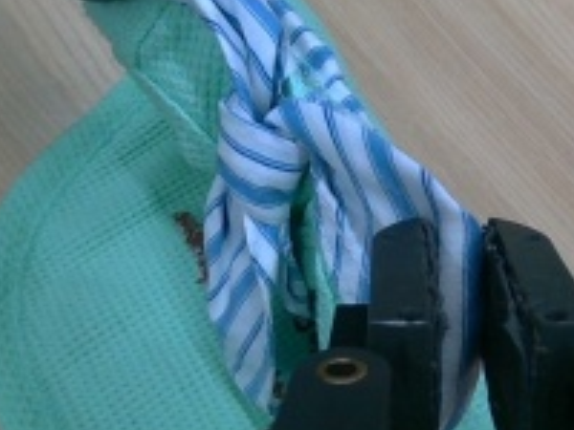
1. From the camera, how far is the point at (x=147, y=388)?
17.6 centimeters.
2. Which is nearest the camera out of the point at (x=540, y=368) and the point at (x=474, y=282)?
The point at (x=540, y=368).
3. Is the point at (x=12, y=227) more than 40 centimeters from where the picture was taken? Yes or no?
No.
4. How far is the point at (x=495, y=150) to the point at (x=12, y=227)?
15.4 centimeters.
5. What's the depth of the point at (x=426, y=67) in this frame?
22.9 centimeters.
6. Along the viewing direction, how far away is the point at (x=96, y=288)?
19.0 centimeters.
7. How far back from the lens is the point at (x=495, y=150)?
21.1 centimeters.
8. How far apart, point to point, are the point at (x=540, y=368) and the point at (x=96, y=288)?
14.9 centimeters.
